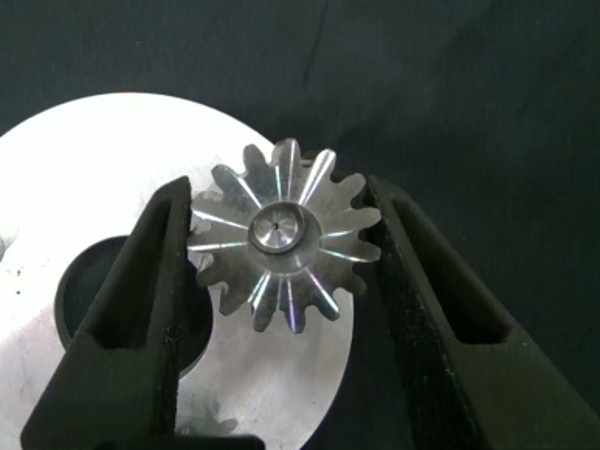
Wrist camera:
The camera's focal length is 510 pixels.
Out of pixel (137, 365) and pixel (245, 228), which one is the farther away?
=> Pixel (245, 228), it's more distant.
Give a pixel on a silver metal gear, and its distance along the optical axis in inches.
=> (278, 235), 4.2 inches
